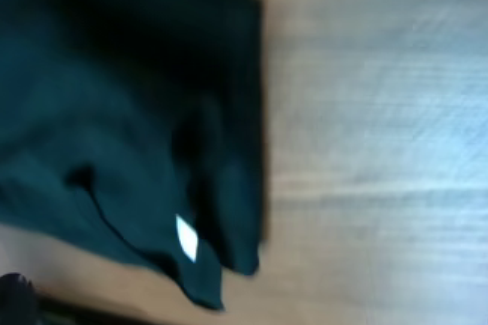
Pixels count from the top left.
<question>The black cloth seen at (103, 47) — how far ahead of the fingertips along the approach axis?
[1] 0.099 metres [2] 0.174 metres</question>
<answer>2</answer>
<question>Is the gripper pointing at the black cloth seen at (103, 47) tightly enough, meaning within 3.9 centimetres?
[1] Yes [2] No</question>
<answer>2</answer>
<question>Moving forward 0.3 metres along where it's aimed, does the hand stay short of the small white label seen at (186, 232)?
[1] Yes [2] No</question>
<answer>2</answer>
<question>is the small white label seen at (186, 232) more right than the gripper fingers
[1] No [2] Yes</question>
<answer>1</answer>
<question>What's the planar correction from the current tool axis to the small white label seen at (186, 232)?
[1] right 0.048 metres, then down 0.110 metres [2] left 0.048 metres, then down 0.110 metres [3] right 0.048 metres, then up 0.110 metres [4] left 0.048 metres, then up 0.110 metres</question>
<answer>2</answer>
